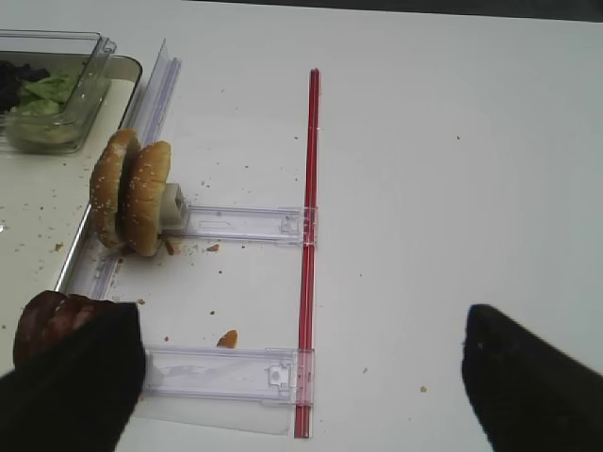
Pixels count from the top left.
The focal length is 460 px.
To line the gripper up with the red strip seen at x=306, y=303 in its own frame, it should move 0.4 cm to the right and 13.0 cm down.
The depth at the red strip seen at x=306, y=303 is 36.8 cm.
